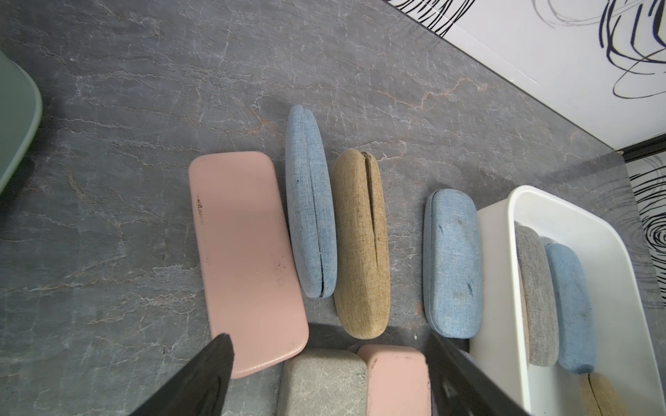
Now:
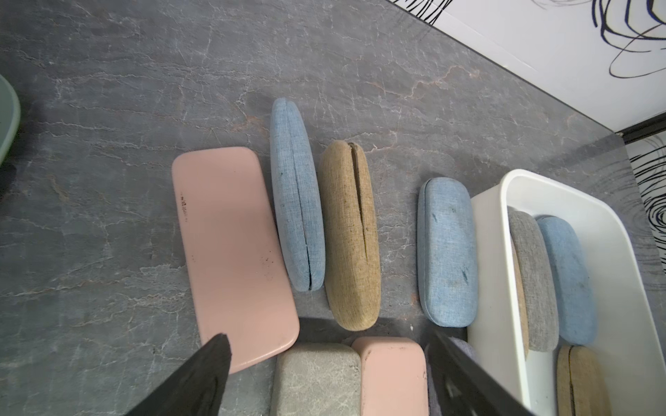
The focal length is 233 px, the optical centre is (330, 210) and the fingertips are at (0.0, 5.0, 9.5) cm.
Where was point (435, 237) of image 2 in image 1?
[441, 248]
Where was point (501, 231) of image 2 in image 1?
[507, 246]
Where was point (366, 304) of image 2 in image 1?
[376, 313]
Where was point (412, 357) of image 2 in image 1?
[416, 367]
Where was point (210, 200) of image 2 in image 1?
[225, 203]
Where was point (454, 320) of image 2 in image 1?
[458, 332]
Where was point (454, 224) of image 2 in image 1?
[460, 236]
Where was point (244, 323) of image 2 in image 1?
[256, 327]
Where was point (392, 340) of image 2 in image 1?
[398, 349]
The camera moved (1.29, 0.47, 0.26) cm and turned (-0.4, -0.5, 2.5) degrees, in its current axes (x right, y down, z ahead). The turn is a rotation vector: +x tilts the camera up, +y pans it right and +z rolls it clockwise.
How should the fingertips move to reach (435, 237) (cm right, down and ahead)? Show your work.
Match in image 1: (441, 248)
Lens distortion: small
Corrected for the turn = (441, 248) rotated by (0.4, 0.5, -2.5) degrees = (445, 242)
Disparity in x = 445 - 435 = 10 px
Pixels from centre = 445 - 330 = 115 px
Depth = (focal length × move right - pixels from centre × move ahead) / disparity = (233 × 1.29 - 115 × 0.26) / 10 = (300.57 - 29.9) / 10 = 270.67 / 10 = 27.1 cm
Right of the camera ≈ 12.2 cm
Down from the camera ≈ 2.9 cm
From the fingertips = (right, down, depth) - fingertips = (12.2, 2.9, 27.1) - (0.0, 5.0, 9.5) = (12.2, -2.1, 17.6) cm
Is that point where the fingertips would close? no
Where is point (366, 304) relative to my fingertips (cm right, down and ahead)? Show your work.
Match in image 1: (376, 313)
Lens distortion: small
Corrected for the turn = (376, 313) rotated by (0.4, 0.5, -2.5) degrees = (382, 309)
Disparity in x = 382 - 366 = 16 px
Pixels from centre = 382 - 330 = 52 px
Depth = (focal length × move right - pixels from centre × move ahead) / disparity = (233 × 1.29 - 52 × 0.26) / 16 = (300.57 - 13.52) / 16 = 287.05 / 16 = 17.9 cm
Right of the camera ≈ 2.8 cm
Down from the camera ≈ 6.8 cm
From the fingertips = (right, down, depth) - fingertips = (2.8, 6.8, 17.9) - (0.0, 5.0, 9.5) = (2.8, 1.8, 8.4) cm
Is that point where the fingertips would close? no
